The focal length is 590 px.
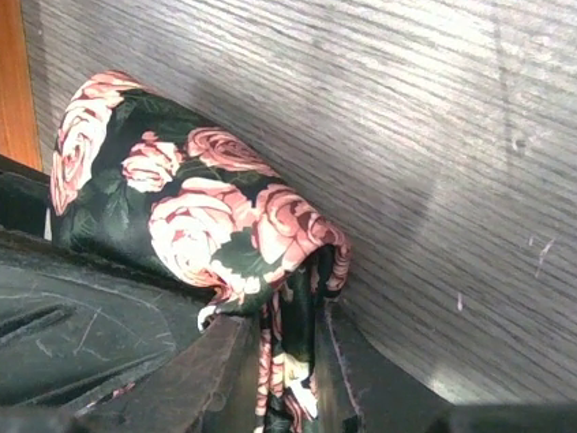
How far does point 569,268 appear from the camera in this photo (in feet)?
0.324

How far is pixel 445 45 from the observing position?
0.102 meters

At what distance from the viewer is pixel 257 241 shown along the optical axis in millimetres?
115

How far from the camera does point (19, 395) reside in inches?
5.13

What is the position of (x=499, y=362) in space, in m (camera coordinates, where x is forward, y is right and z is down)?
(0.116, 0.042, 0.029)

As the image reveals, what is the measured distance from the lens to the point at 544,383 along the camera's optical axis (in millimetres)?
110

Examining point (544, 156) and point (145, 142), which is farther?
point (145, 142)

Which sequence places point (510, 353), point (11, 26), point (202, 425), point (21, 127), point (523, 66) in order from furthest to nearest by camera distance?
1. point (21, 127)
2. point (11, 26)
3. point (510, 353)
4. point (523, 66)
5. point (202, 425)

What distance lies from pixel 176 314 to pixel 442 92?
7.0cm

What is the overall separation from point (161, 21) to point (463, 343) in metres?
0.110

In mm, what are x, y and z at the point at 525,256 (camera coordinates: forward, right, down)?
(104, 42, 7)

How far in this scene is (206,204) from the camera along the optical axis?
12.0 centimetres

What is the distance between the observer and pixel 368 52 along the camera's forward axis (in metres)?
0.113

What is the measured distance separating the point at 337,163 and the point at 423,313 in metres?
0.037

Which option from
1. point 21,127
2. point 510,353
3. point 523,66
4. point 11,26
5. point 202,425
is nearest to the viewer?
point 202,425

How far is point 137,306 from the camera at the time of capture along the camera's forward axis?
12.8cm

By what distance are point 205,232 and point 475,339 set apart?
0.059 metres

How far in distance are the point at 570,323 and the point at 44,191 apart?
127 millimetres

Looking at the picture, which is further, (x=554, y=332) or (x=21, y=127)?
(x=21, y=127)

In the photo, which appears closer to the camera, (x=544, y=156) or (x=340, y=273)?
(x=544, y=156)

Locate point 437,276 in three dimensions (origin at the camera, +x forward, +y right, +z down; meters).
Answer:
(0.120, 0.031, 0.012)

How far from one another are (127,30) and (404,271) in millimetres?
106

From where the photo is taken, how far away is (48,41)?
8.24 inches
